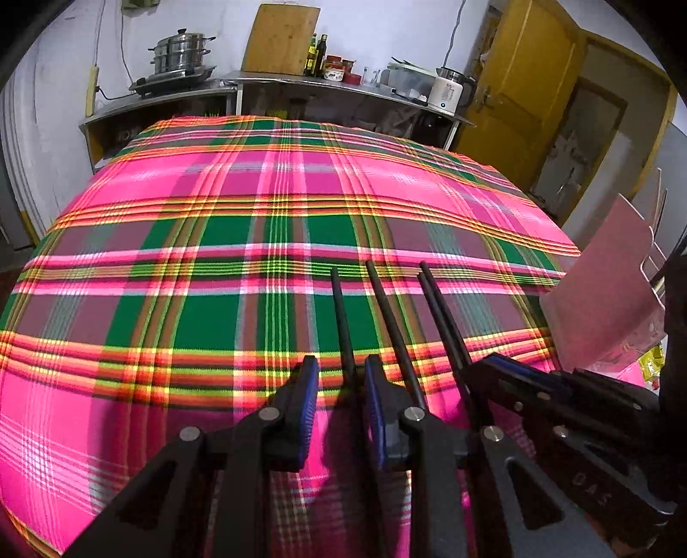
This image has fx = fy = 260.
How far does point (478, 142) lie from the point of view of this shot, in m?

approximately 1.17 meters

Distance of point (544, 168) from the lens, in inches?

approximately 90 inches

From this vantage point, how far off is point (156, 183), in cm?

approximately 20 centimeters

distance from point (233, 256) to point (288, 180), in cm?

approximately 11 centimeters

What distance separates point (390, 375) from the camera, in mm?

approximately 132 millimeters

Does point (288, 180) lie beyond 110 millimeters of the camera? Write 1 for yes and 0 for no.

1

